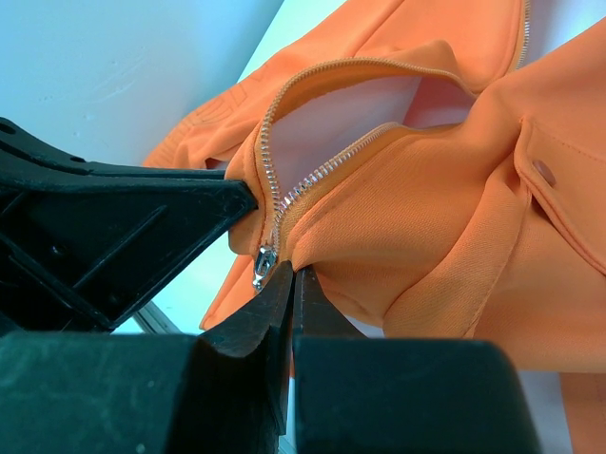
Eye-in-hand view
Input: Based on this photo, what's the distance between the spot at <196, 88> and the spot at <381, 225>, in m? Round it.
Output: Around 0.61 m.
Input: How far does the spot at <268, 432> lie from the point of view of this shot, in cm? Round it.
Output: The depth is 7 cm.
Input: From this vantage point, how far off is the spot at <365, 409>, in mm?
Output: Somewhere near 30 mm.
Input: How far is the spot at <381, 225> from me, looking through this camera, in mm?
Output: I'd say 146 mm.
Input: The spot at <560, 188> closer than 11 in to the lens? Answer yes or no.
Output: Yes.
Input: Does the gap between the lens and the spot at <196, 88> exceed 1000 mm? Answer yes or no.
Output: No.
